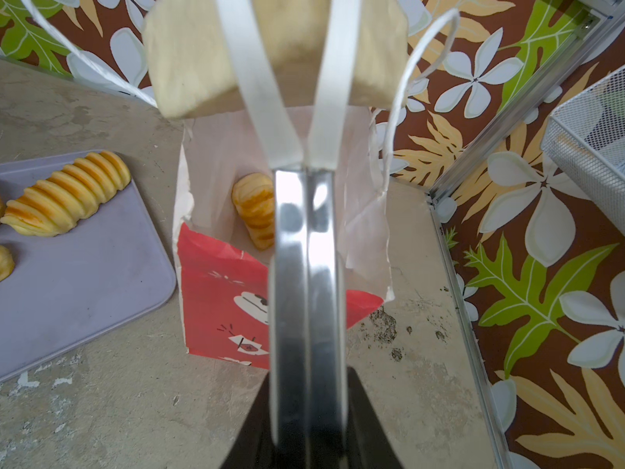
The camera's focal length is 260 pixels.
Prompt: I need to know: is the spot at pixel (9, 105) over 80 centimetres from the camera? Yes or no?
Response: no

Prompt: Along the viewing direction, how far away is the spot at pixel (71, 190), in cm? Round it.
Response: 33 centimetres

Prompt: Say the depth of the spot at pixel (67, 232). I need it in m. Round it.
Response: 0.34 metres

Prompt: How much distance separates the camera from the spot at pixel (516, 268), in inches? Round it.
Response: 19 inches

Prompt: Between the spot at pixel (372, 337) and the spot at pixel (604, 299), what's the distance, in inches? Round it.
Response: 12 inches

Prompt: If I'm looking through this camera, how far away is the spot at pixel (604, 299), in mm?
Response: 354 millimetres

